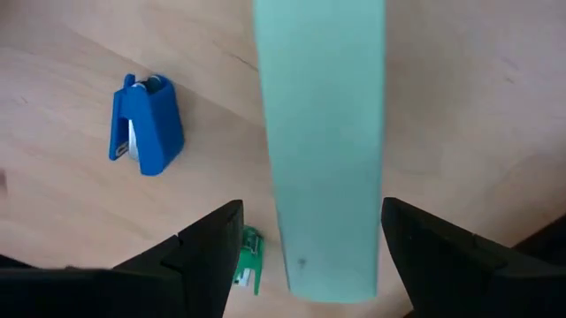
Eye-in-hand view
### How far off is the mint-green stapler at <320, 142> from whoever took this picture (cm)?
6.5

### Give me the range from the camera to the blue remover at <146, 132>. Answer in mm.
107

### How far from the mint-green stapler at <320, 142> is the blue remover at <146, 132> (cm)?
7.3

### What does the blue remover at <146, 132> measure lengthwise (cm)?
3.8

